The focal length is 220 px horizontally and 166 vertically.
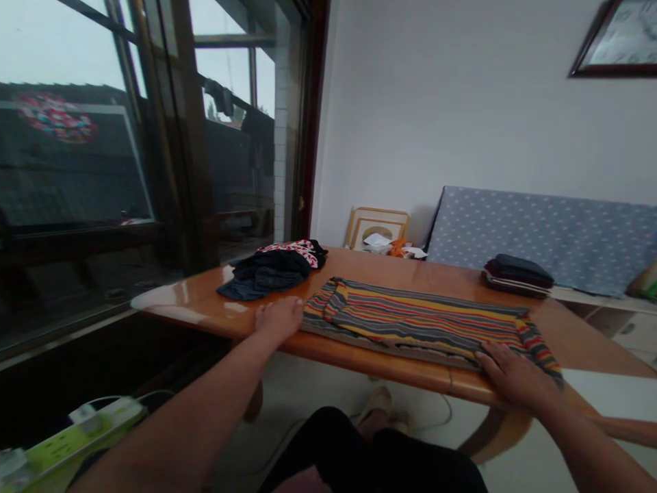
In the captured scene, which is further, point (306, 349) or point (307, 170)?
point (307, 170)

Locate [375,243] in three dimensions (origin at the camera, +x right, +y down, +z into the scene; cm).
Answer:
(37.0, -3.3, 167.0)

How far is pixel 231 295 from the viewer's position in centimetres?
59.5

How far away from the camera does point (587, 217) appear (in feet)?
3.834

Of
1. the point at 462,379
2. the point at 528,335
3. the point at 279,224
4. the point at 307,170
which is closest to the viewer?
the point at 462,379

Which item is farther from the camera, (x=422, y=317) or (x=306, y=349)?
(x=422, y=317)

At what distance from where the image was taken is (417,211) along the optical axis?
1605 millimetres

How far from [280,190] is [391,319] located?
1.550m

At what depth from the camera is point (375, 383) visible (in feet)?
2.936

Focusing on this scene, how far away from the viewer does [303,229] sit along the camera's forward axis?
1821mm

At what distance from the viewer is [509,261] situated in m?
0.738

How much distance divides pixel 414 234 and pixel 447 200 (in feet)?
1.313

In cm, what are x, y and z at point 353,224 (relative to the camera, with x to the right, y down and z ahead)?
(22.5, -25.2, 187.6)

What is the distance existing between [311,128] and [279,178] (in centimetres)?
48.1

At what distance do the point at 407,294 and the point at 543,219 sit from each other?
134.9 centimetres

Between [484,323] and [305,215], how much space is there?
4.945 ft

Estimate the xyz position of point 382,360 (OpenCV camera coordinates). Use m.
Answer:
(0.100, 0.281, 0.387)

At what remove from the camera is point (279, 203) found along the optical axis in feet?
5.946

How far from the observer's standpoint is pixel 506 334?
0.462m

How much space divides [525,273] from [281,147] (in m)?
1.694

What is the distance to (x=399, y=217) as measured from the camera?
67.66 inches

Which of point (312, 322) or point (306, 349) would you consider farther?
point (312, 322)

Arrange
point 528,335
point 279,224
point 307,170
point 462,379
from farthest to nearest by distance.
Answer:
point 279,224
point 307,170
point 528,335
point 462,379
